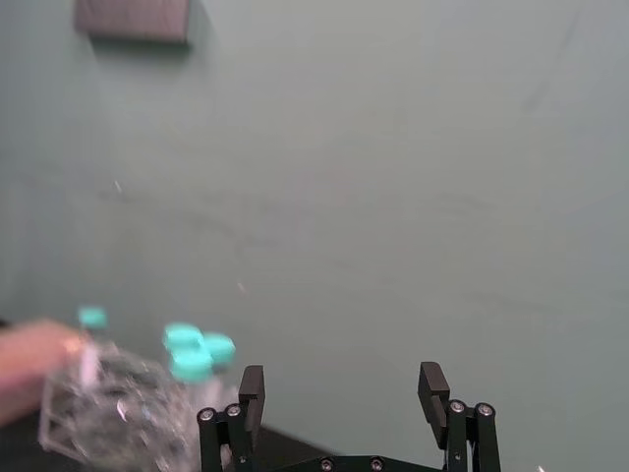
The real-world distance between the point at x=313, y=34 and the point at x=497, y=354 is approximately 0.620 m.
From the lens, the point at x=313, y=34 is about 0.660 m away.
Seen from the camera, the point at x=560, y=196 lies at a depth of 0.581 m.
A straight line from the point at x=507, y=189 to the point at x=560, y=196 would be 0.075 m long.
